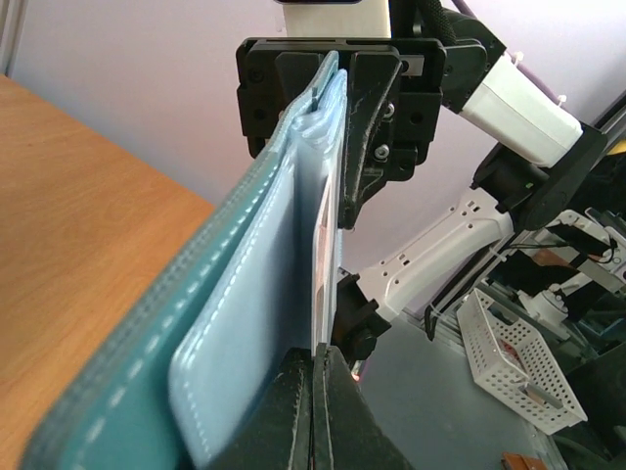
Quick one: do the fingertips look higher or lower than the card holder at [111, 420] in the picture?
The fingertips are higher in the picture.
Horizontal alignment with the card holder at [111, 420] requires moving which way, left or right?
I'm going with left.
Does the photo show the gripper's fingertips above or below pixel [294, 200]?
The gripper's fingertips appear below pixel [294, 200] in the photo.
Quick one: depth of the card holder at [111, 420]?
That's 5.0 cm.
